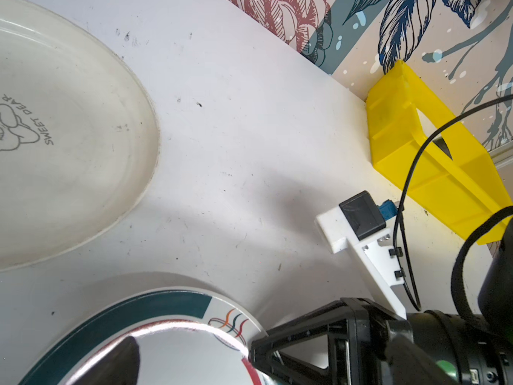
How far forward of the tool tip is the plate near x=31, y=129, along the tool axis?
13.0 cm

Say the move that gets the fingers lined up with the plate near x=31, y=129.
16.7 cm to the left, 4.8 cm up

